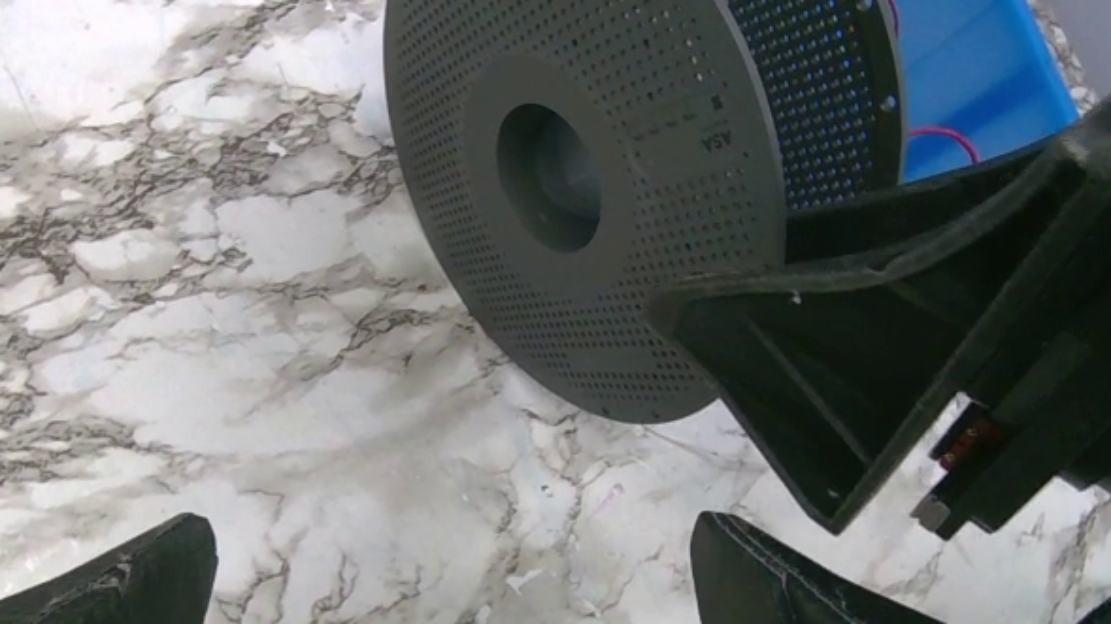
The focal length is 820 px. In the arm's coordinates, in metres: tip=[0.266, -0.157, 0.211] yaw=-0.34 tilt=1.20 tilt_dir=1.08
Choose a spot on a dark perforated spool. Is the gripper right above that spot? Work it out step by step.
Dark perforated spool: pixel (608, 48)
Spot straight below the gripper: (298, 615)
Offset right in the image ≈ 0.056 m
Offset up in the image ≈ 0.153 m
Image right, in the arm's axes = (cos(yaw), sin(yaw)) = (cos(-0.34), sin(-0.34)) = (0.943, -0.333)
Image up, in the arm's axes = (-sin(yaw), cos(yaw)) = (0.333, 0.943)
Move = offset right × image right + offset up × image up = 0.056 × (0.943, -0.333) + 0.153 × (0.333, 0.943) = (0.104, 0.126) m
Target = tip + move = (0.266, -0.157) + (0.104, 0.126) = (0.370, -0.031) m
Length of the move = √(0.104² + 0.126²) = 0.163 m
Lined up (within 0.02 m)? 0.163 ≥ 0.02, so no
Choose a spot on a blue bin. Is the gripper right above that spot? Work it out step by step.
Blue bin: pixel (985, 85)
Spot straight below the gripper: (298, 615)
Offset right in the image ≈ 0.334 m
Offset up in the image ≈ 0.280 m
Image right, in the arm's axes = (cos(yaw), sin(yaw)) = (cos(-0.34), sin(-0.34)) = (0.943, -0.333)
Image up, in the arm's axes = (-sin(yaw), cos(yaw)) = (0.333, 0.943)
Move = offset right × image right + offset up × image up = 0.334 × (0.943, -0.333) + 0.280 × (0.333, 0.943) = (0.408, 0.153) m
Target = tip + move = (0.266, -0.157) + (0.408, 0.153) = (0.674, -0.004) m
Length of the move = √(0.408² + 0.153²) = 0.436 m
Lined up (within 0.02 m)? 0.436 ≥ 0.02, so no
